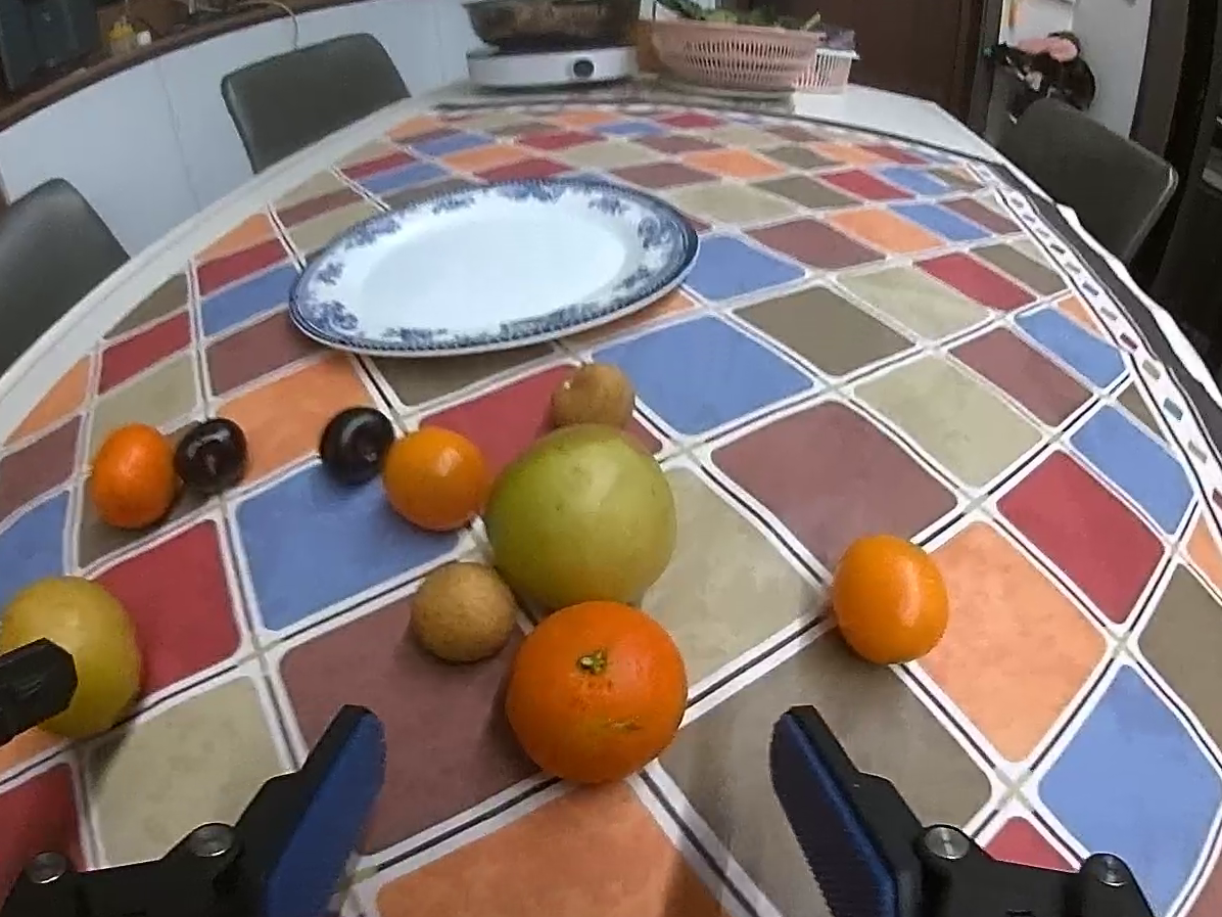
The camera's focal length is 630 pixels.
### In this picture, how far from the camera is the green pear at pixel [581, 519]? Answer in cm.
Roughly 14 cm.

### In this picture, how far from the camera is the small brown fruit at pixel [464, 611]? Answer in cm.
Roughly 15 cm.

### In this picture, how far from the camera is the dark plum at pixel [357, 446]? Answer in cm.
Roughly 20 cm.

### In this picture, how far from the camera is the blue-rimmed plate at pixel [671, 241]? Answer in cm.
Roughly 30 cm.

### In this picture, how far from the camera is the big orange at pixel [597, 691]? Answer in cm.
Roughly 12 cm.

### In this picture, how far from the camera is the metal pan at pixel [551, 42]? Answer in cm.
Roughly 64 cm.

